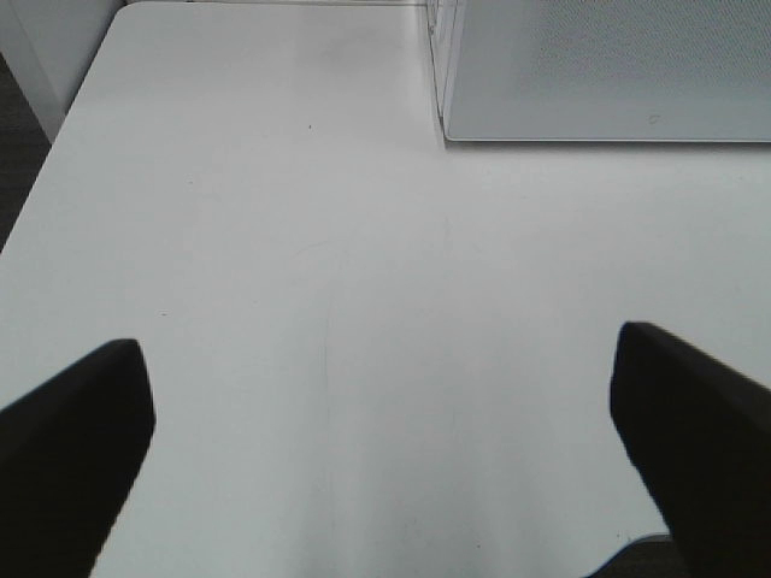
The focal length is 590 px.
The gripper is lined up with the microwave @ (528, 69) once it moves 0.120m right and 0.048m up.
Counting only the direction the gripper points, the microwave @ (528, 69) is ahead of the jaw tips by 0.393m.
